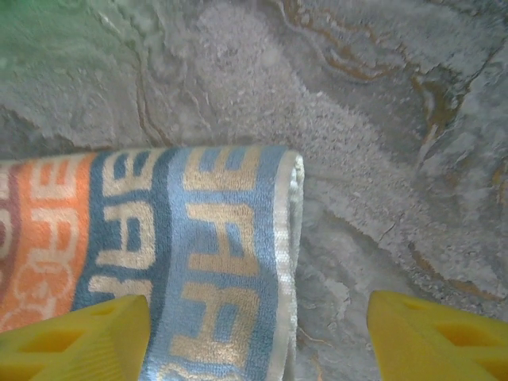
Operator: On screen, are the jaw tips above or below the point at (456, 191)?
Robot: below
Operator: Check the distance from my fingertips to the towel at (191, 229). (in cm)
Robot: 7.4 cm
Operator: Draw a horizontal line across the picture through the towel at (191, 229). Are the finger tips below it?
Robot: yes
